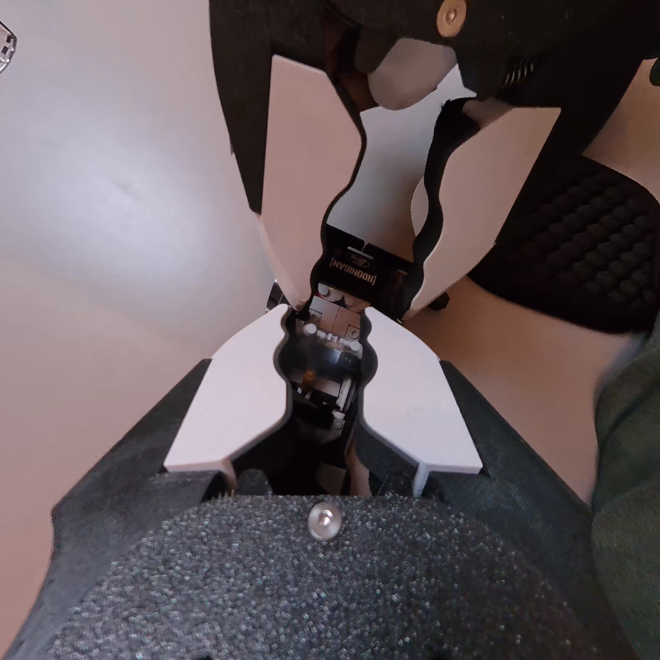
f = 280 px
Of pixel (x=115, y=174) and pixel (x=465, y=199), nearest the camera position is pixel (x=465, y=199).
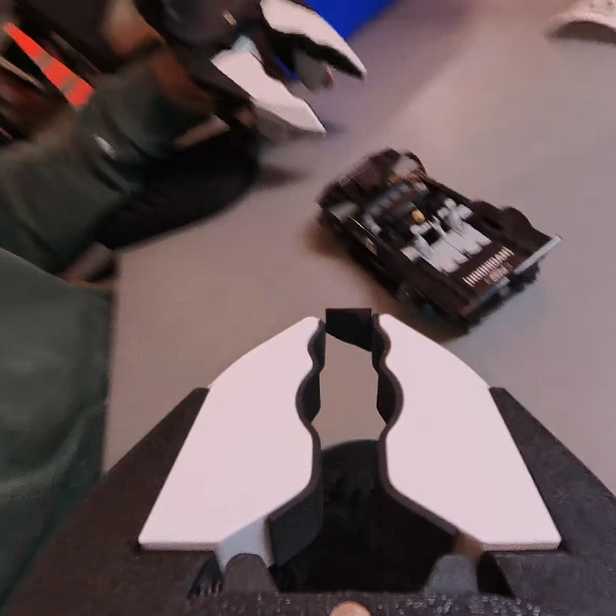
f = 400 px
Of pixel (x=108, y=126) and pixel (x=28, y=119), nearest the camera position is pixel (x=108, y=126).
